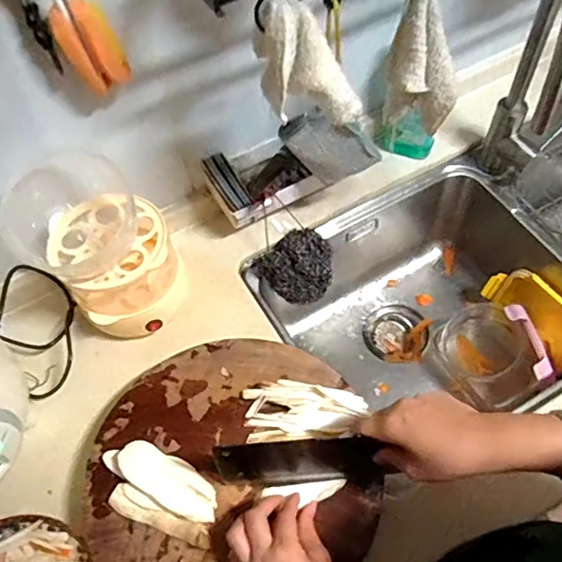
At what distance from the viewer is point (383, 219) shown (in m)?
0.914

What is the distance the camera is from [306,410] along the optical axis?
0.576 m

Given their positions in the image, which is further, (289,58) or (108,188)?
(108,188)

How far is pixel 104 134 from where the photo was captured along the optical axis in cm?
66.2

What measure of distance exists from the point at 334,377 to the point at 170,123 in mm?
380

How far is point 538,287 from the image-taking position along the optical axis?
783 millimetres

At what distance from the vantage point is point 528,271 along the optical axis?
802mm

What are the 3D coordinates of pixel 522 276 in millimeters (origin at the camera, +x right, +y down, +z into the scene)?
(377, -6, 809)

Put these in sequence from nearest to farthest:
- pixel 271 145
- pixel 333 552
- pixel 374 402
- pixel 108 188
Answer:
1. pixel 333 552
2. pixel 108 188
3. pixel 271 145
4. pixel 374 402

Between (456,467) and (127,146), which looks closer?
(456,467)

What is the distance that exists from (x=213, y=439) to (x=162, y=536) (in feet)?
0.367

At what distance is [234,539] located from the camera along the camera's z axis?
0.475 metres

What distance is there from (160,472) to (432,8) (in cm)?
54.8

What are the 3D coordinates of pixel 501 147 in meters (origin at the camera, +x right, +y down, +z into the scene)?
(0.330, -0.197, 0.794)

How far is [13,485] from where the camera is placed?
1.976 feet

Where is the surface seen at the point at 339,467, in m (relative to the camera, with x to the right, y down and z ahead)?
(0.063, 0.200, 0.545)

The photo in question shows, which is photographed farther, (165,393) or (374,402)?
(374,402)

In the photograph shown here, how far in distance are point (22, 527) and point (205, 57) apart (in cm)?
56.1

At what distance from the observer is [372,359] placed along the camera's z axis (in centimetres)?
88.3

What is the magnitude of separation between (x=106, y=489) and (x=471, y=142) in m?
0.728

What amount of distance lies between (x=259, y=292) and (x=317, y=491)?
0.318m

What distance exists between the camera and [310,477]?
0.541m

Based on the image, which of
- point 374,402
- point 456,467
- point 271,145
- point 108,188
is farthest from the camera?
point 374,402
